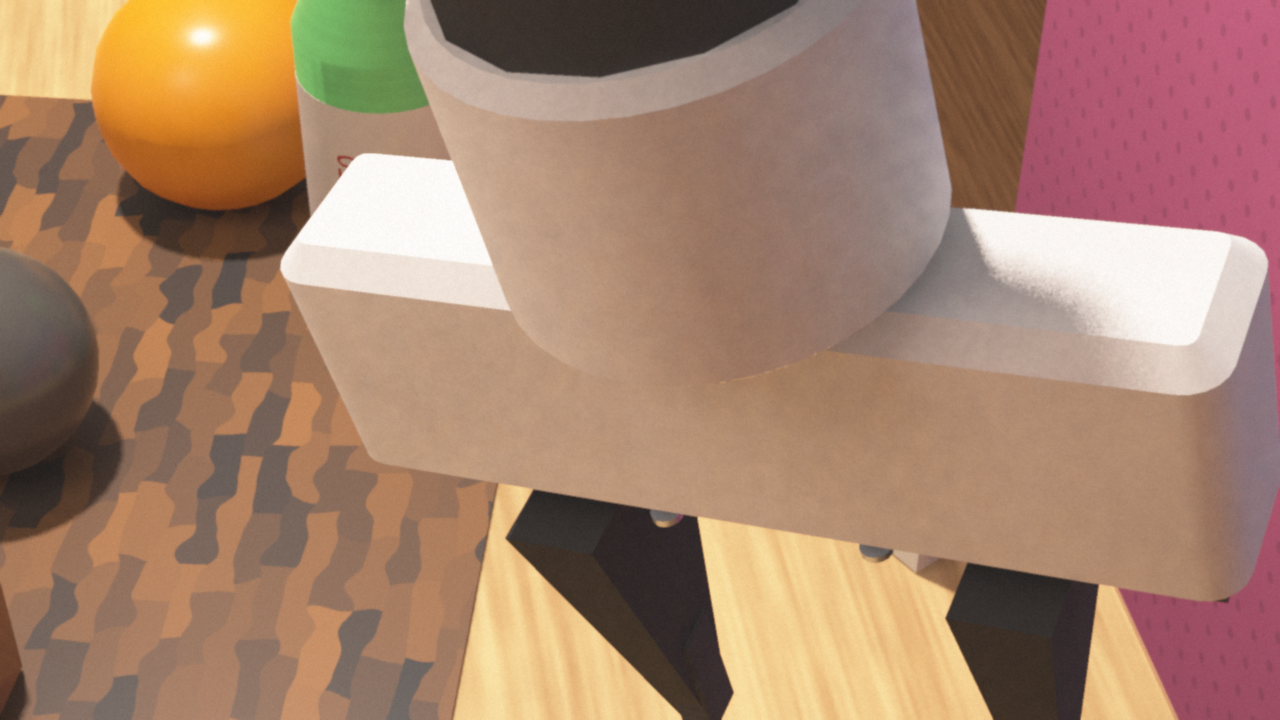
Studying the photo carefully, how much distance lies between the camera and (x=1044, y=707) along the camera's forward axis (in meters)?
0.33

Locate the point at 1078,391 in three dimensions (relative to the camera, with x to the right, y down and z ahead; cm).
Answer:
(5.4, 0.4, 26.9)

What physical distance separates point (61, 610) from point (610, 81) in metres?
0.40

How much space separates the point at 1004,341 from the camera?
27.2cm

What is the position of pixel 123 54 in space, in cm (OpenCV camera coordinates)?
(-16.5, -9.7, 69.5)

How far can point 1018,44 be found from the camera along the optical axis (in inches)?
84.00

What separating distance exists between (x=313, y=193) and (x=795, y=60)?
428 millimetres

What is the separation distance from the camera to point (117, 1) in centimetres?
84.2

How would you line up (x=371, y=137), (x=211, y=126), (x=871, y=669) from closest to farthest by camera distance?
(x=871, y=669)
(x=371, y=137)
(x=211, y=126)

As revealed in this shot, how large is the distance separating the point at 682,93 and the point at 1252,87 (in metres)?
0.66

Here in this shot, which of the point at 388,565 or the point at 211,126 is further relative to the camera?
the point at 211,126

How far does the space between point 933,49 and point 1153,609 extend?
1177 mm

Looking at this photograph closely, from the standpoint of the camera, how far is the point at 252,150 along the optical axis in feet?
2.29

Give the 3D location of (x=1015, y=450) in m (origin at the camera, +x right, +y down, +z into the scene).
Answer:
(0.049, 0.012, 0.282)

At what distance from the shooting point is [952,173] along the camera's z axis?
1.97 metres

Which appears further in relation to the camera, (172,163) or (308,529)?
(172,163)

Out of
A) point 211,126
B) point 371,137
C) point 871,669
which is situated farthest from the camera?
point 211,126

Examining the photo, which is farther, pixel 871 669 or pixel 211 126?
pixel 211 126

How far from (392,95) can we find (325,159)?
3.5 cm

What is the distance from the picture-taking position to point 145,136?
69.5 centimetres

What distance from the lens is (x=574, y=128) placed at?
0.25 m

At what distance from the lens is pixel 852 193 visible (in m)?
0.26

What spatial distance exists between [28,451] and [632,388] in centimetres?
35.3
